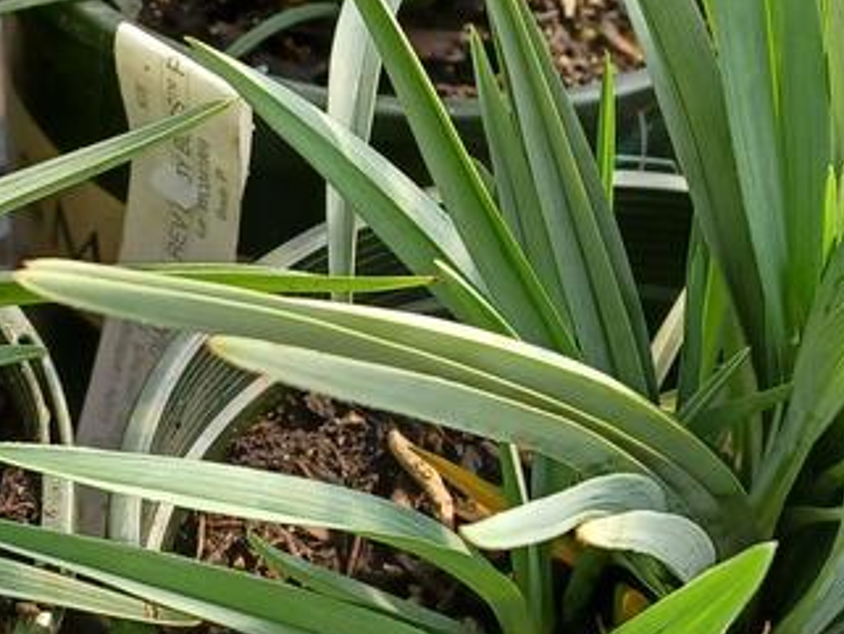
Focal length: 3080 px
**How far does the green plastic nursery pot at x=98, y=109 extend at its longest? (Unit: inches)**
6.8 in.

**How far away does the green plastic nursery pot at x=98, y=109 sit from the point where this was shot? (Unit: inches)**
32.1 in.

